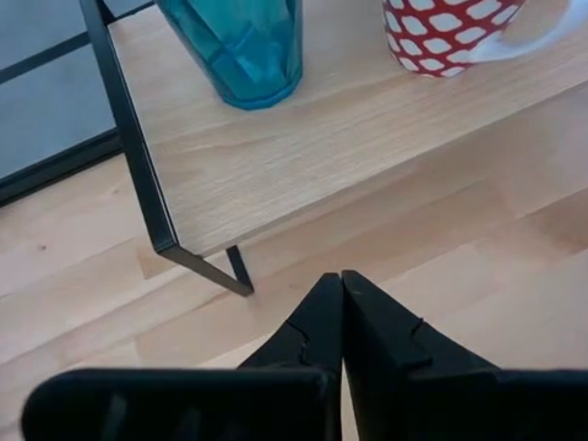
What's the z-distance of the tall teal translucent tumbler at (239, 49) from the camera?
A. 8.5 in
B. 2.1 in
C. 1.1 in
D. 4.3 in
A
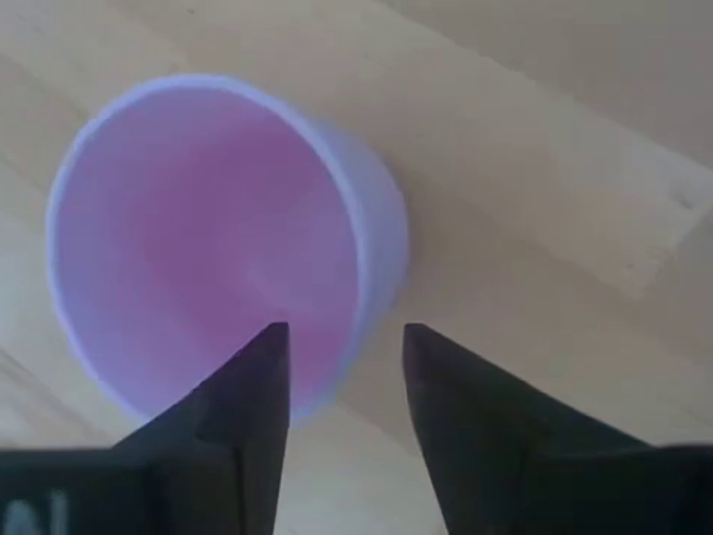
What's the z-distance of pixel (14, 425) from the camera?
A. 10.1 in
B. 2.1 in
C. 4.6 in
A
